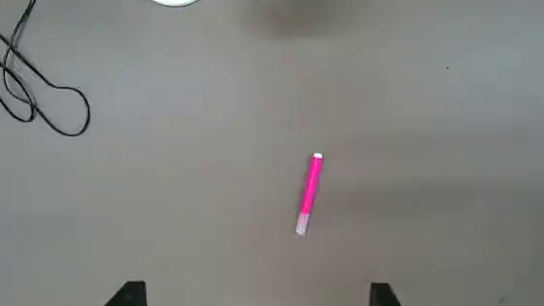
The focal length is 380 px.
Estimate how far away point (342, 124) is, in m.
0.589
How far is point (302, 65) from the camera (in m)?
0.577
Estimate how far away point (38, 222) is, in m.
0.615
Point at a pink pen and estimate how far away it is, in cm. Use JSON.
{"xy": [316, 160], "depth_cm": 58.5}
